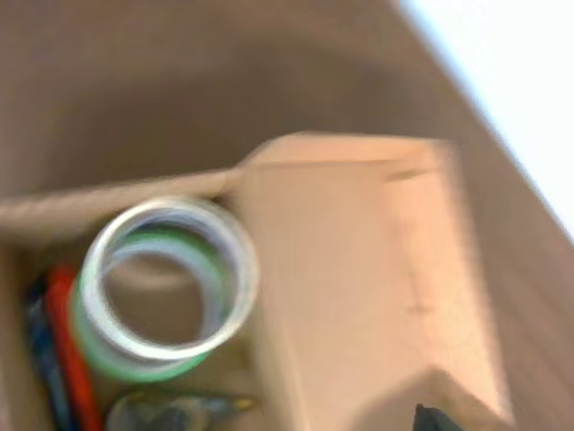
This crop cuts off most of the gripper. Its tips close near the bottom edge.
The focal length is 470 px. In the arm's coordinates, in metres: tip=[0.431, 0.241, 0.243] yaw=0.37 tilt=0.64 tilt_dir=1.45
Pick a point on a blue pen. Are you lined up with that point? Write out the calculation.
Blue pen: pixel (39, 329)
Where the gripper would land if lowered straight down: (186, 349)
Offset right in the image ≈ -0.090 m
Offset up in the image ≈ 0.014 m
Image right, in the arm's axes = (cos(yaw), sin(yaw)) = (cos(0.37), sin(0.37)) = (0.932, 0.362)
Image up, in the arm's axes = (-sin(yaw), cos(yaw)) = (-0.362, 0.932)
Move = offset right · image right + offset up · image up = -0.090 · (0.932, 0.362) + 0.014 · (-0.362, 0.932) = (-0.089, -0.020) m
Target = tip + move = (0.431, 0.241) + (-0.089, -0.020) = (0.342, 0.221) m
Distance to move = √((-0.089)² + (-0.020)²) = 0.091 m
Lined up (within 0.02 m)? 0.091 ≥ 0.02, so no
